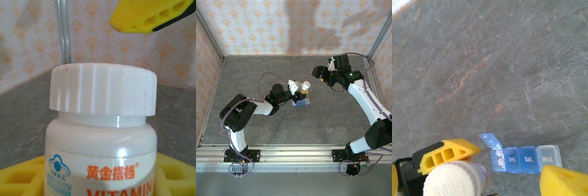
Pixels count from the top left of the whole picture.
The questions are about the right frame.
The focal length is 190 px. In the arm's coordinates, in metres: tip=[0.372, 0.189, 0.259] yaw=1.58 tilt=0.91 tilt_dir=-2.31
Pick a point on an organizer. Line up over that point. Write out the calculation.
Organizer: pixel (525, 158)
Spot straight below the gripper: (585, 141)
Gap right in the picture ≈ -0.079 m
Gap up in the picture ≈ -0.030 m
Picture right, in the arm's axes = (cos(yaw), sin(yaw)) = (cos(1.58), sin(1.58)) = (-0.009, 1.000)
Picture up, in the arm's axes = (-sin(yaw), cos(yaw)) = (-1.000, -0.009)
Move = gap right × picture right + gap up × picture up = -0.079 × (-0.009, 1.000) + (-0.030) × (-1.000, -0.009) = (0.031, -0.079) m
New position = tip + move = (0.372, 0.189) + (0.031, -0.079) = (0.403, 0.110) m
Distance to move = √(0.031² + (-0.079)²) = 0.085 m
Lined up to begin with (within 0.02 m)? 0.085 ≥ 0.02, so no
